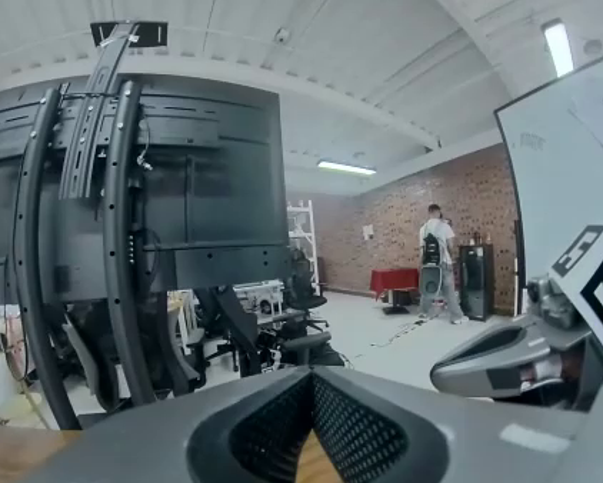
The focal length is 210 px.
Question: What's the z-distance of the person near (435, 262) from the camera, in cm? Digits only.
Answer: 237.9

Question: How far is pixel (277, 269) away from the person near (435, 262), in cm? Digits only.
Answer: 247.6

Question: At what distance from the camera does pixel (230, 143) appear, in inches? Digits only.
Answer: 23.4

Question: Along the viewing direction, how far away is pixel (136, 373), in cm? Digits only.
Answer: 31.2

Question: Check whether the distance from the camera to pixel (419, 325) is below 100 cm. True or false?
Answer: False

